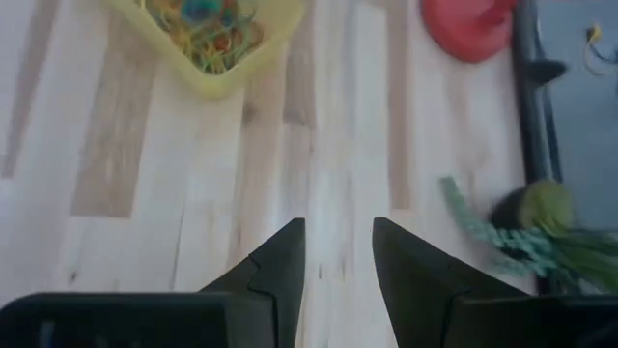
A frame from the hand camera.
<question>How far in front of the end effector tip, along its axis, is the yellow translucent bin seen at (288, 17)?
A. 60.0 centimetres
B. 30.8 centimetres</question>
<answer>B</answer>
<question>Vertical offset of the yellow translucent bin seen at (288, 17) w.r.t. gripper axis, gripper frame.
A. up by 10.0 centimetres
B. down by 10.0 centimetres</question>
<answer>A</answer>
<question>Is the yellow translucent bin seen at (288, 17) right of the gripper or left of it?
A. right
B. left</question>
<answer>B</answer>
